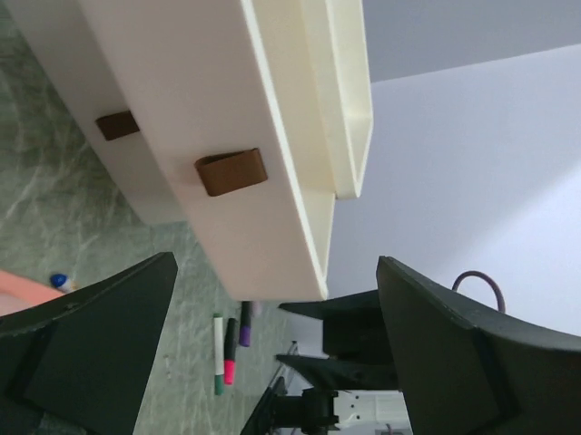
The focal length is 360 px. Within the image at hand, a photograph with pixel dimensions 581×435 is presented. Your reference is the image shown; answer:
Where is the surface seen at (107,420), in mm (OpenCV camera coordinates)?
(-49, 54, 94)

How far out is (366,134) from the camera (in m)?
0.455

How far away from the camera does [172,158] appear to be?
0.663 ft

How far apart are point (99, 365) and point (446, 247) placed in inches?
38.43

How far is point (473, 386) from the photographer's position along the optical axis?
7.0 cm

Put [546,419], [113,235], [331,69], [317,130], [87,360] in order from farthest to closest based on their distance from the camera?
[113,235], [317,130], [331,69], [87,360], [546,419]

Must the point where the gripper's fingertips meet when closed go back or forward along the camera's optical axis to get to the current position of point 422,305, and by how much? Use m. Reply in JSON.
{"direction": "back", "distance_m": 0.053}

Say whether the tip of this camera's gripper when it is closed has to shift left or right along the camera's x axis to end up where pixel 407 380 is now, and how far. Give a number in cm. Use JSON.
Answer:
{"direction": "right", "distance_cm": 4.2}

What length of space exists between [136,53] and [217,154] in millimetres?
62

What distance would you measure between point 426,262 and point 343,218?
25.1cm

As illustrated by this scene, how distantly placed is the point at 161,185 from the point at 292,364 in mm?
227

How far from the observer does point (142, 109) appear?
0.187m

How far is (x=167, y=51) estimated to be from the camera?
6.58 inches

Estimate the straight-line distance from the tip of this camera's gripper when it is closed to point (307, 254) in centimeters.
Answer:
8.4

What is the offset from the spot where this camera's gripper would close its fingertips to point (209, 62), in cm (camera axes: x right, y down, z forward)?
(-3.2, -9.2, 1.8)

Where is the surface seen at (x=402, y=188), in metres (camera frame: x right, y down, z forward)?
(0.307, -0.084, 0.964)

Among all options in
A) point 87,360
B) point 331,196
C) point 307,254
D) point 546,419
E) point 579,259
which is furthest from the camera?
point 579,259

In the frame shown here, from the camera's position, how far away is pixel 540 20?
0.773m

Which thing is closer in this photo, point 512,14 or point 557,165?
point 512,14

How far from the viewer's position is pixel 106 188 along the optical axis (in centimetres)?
36.7

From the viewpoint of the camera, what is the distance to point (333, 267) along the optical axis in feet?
3.326

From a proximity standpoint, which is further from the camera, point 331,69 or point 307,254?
point 331,69

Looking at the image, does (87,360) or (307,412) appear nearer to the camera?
(87,360)

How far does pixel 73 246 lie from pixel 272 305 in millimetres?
613

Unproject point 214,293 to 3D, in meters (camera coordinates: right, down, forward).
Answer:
(-0.122, 0.120, 0.581)

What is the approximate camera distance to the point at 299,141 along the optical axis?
0.325 metres

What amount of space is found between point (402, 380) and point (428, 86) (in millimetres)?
978
